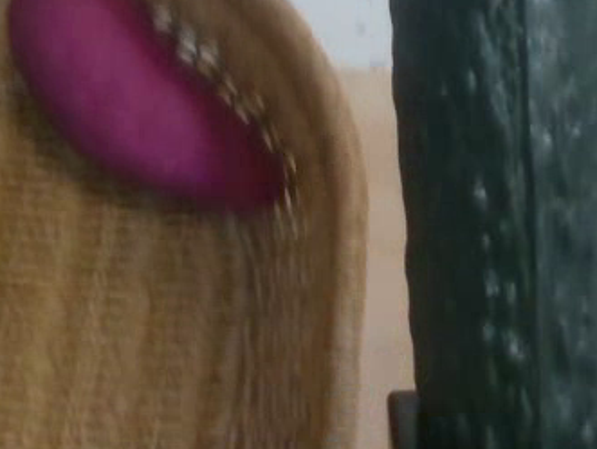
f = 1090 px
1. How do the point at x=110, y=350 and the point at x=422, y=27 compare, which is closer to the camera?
The point at x=422, y=27
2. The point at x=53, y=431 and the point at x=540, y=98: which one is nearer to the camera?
The point at x=540, y=98
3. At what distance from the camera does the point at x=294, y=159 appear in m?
0.348 m
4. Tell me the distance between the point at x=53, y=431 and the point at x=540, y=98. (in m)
0.253 m
